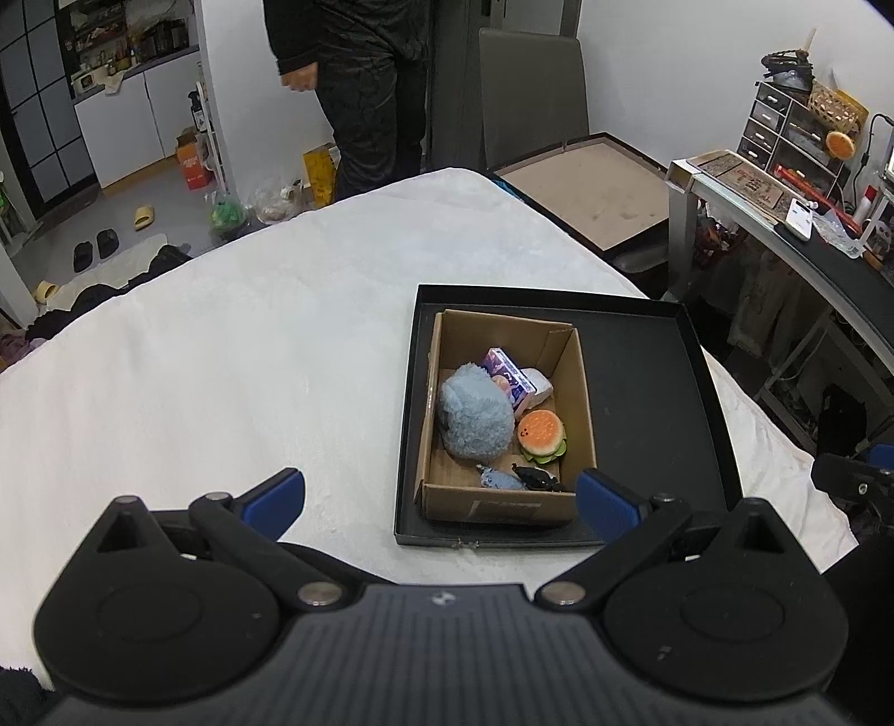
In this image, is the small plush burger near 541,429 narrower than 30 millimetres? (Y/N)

N

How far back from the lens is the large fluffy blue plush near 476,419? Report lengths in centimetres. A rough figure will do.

about 39 centimetres

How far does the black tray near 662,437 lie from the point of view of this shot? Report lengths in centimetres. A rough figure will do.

about 46 centimetres

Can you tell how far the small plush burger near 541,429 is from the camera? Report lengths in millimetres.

about 421 millimetres

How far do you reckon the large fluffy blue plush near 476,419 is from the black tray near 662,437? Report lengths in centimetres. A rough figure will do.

about 26 centimetres

